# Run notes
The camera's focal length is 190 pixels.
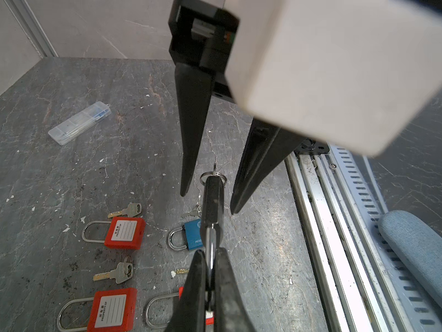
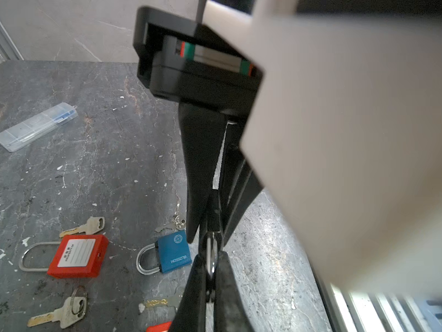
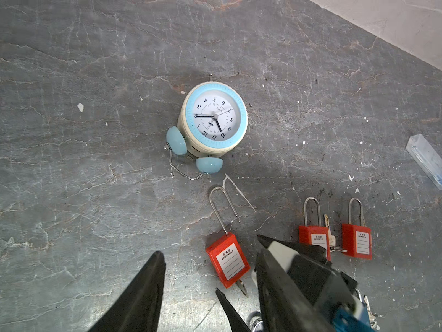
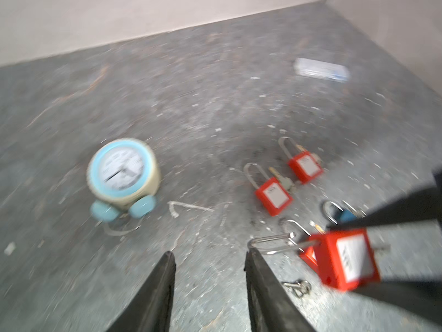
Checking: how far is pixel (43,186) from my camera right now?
Approximately 25.7 cm.
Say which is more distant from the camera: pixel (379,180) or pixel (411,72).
Pixel (411,72).
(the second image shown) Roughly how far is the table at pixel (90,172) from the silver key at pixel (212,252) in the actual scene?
Approximately 29.4 cm.
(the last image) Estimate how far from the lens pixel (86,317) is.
Approximately 21.5 cm.
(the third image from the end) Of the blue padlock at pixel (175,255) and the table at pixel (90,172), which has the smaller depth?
The blue padlock.
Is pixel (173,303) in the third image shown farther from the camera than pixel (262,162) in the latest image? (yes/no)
No.
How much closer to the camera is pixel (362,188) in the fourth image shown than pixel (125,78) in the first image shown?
15.6 cm.
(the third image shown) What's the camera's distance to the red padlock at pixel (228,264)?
Approximately 23.3 cm.
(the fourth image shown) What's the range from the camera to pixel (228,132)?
Approximately 35.6 cm.
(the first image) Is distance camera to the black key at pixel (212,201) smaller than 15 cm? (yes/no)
Yes.
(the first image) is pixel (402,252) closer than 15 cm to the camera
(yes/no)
No.
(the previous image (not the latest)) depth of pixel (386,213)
Approximately 37.1 cm.
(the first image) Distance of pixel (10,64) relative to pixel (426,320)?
Approximately 99.2 cm.
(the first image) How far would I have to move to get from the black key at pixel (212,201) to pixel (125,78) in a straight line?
Approximately 56.0 cm.
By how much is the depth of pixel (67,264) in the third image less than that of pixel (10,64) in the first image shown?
29.2 cm.
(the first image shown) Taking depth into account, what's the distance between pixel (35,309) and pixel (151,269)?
Approximately 14.3 cm.
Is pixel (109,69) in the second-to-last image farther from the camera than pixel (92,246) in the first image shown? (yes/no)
No.
